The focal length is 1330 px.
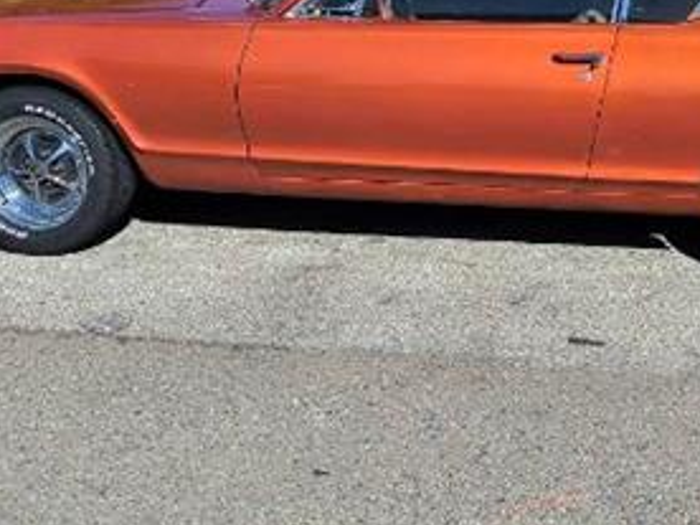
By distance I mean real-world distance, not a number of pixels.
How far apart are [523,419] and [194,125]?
1.80 metres

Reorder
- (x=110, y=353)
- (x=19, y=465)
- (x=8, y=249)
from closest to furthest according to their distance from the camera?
(x=19, y=465) → (x=110, y=353) → (x=8, y=249)

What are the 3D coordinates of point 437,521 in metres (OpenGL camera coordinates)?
(0.22, -0.63, -3.30)

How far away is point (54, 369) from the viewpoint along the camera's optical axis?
4262mm

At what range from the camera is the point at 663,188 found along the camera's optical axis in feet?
14.9

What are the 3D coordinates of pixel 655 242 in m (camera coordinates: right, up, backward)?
(1.19, 0.08, -5.11)

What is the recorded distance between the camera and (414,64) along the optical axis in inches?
180

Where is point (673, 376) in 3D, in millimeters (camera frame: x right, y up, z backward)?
(980, -347, -3993)

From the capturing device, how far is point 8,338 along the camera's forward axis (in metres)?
4.52

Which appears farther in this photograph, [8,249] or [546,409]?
[8,249]

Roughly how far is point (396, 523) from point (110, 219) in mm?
2297

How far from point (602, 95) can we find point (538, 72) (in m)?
0.23

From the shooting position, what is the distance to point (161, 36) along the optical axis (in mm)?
4859

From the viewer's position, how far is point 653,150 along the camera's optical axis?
4.47 meters

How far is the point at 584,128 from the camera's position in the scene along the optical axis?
448cm

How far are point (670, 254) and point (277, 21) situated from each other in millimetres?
1708

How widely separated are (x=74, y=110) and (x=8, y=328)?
0.90 metres

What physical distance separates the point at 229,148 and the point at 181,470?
161 centimetres

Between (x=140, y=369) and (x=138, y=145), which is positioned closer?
(x=140, y=369)

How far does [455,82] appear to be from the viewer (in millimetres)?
4539

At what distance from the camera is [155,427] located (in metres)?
3.85

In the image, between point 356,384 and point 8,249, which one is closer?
point 356,384

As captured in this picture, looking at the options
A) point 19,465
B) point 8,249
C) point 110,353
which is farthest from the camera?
point 8,249
